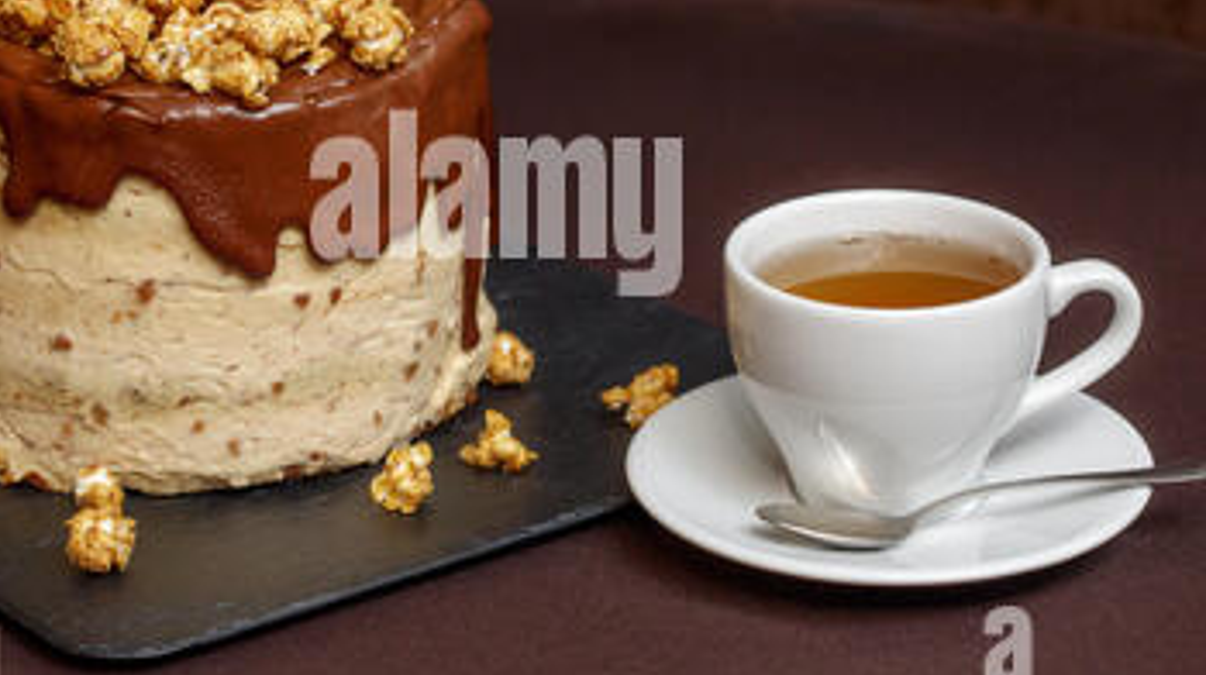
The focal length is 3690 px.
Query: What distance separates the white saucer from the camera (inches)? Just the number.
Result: 40.8
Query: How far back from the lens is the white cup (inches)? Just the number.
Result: 40.2
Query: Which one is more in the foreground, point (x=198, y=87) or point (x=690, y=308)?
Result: point (x=198, y=87)
